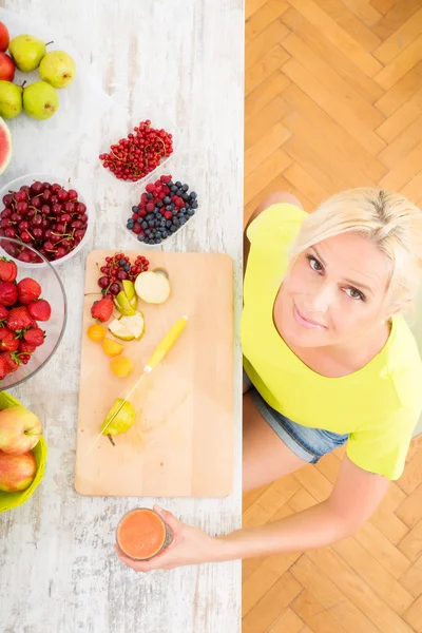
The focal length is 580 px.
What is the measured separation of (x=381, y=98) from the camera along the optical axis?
2.16 m

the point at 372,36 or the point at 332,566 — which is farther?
the point at 372,36

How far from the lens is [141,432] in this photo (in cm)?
108

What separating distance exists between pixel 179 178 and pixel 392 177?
1.16 metres

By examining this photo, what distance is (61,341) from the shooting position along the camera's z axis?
112 centimetres

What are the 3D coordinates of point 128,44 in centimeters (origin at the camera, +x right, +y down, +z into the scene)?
(-18, -58, 125)

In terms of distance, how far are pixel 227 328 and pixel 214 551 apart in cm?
41

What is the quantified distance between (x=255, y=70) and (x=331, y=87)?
0.29 m

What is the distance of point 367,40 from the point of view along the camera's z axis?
219 centimetres

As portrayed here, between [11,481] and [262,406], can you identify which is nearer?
[11,481]

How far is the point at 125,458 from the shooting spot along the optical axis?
3.52 ft

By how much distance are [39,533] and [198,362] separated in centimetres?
42

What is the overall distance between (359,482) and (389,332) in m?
0.30

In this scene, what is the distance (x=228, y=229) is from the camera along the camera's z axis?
1.20 metres

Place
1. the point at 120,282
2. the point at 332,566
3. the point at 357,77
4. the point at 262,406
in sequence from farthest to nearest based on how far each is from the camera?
the point at 357,77 > the point at 332,566 > the point at 262,406 > the point at 120,282

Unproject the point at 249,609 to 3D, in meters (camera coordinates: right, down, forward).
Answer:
(0.12, 0.89, 1.77)

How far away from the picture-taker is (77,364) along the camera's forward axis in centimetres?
112

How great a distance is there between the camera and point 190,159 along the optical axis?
1222 millimetres

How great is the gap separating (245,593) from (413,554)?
54 centimetres

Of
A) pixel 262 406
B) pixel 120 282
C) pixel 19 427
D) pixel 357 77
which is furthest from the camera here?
pixel 357 77

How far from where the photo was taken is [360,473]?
1112 mm

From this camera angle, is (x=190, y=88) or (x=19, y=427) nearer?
(x=19, y=427)

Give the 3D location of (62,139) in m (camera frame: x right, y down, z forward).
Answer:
(-0.31, -0.37, 1.21)
